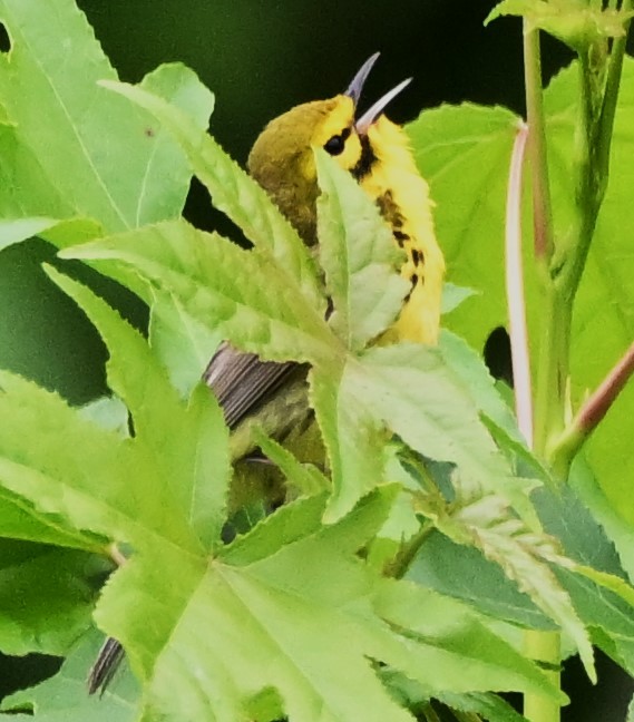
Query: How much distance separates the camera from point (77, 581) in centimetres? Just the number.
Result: 23.7
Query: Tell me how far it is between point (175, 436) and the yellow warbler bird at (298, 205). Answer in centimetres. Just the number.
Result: 10.8
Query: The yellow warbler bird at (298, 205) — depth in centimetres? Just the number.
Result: 31.9
